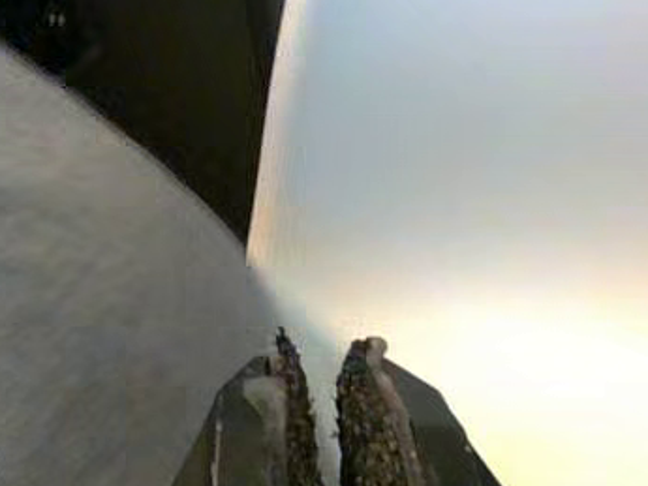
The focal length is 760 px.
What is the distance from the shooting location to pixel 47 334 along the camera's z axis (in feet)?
0.536

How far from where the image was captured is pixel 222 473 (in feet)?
0.260

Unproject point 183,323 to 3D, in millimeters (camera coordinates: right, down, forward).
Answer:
(-36, 21, 194)

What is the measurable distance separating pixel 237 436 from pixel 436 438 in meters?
0.022

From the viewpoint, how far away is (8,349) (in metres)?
0.154

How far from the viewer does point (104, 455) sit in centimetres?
14.7

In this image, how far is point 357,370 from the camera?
3.97 inches

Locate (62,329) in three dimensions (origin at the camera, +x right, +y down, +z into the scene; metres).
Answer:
(-0.059, 0.019, 0.167)

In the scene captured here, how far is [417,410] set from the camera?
0.089 m

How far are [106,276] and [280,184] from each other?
0.270 meters

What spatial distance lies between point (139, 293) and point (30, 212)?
0.034 meters

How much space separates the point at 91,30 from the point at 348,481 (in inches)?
16.74

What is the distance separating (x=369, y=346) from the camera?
10.4cm

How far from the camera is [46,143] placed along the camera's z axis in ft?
0.714

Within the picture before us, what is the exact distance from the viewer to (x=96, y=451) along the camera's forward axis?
0.147 m

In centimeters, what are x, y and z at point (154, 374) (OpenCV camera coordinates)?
(-4.0, 3.1, 17.5)
